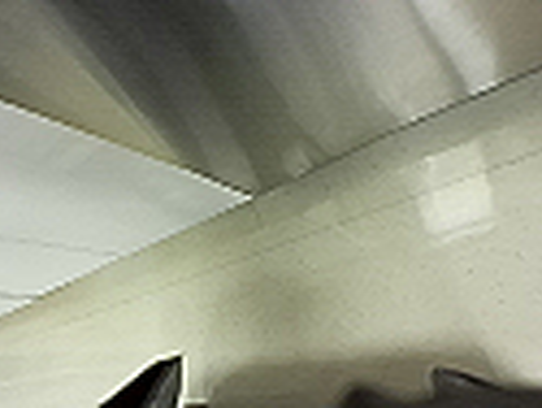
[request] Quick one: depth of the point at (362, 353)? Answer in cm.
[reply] 77.9 centimetres
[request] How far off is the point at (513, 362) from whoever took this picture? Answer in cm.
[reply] 65.3 centimetres
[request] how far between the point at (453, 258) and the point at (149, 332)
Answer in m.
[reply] 0.825 metres
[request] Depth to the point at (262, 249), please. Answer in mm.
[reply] 955 millimetres
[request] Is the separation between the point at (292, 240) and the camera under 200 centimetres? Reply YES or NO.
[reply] YES
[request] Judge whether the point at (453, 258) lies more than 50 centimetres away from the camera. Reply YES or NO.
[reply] YES
